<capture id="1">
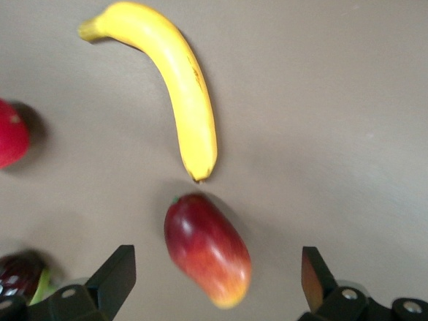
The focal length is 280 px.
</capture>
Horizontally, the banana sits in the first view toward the left.
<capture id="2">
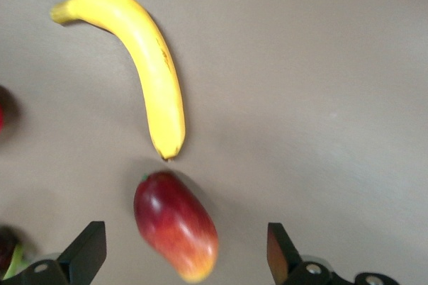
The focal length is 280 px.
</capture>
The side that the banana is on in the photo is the left.
